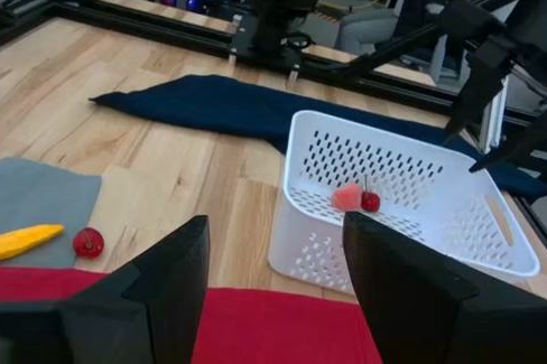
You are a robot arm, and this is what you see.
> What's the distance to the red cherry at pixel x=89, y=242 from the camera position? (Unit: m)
0.278 meters.
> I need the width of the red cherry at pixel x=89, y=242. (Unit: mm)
About 22 millimeters.
